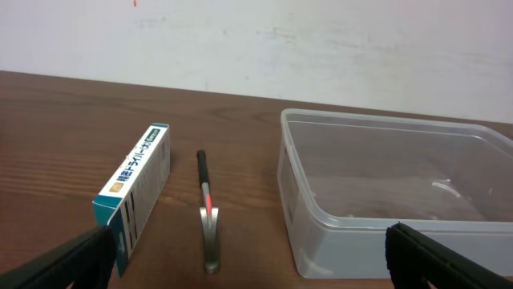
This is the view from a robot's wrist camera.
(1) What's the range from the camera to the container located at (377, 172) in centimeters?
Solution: 40.6
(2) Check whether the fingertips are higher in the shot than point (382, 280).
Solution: yes
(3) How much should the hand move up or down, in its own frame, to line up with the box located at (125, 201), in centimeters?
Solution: down by 6.4
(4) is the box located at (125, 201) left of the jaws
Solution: yes
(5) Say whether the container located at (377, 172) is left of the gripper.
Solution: no
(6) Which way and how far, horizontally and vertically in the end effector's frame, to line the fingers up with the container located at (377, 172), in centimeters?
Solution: right by 18.6, down by 14.5
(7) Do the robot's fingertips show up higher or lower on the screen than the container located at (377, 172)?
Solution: lower
